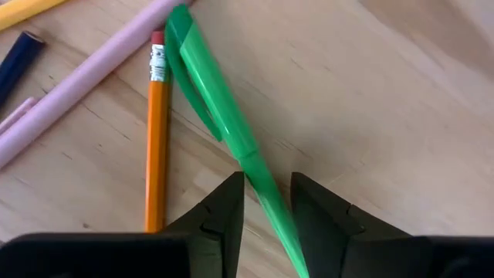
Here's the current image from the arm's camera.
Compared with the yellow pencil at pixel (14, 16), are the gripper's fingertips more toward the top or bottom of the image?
Bottom
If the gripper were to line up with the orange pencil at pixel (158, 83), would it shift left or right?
Left
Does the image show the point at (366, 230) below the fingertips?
Yes
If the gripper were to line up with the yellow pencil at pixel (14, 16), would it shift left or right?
Left
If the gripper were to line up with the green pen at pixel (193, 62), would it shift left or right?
Left
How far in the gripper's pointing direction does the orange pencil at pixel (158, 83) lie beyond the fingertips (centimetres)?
Roughly 1.1 centimetres
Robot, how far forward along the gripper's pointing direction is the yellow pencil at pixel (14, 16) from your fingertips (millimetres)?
Roughly 19 millimetres
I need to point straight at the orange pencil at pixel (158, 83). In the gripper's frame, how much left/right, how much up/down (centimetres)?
Left 4.8 centimetres, up 4.2 centimetres
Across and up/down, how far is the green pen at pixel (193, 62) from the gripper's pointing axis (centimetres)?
Left 3.3 centimetres, up 5.1 centimetres
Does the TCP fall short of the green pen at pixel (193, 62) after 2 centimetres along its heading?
No
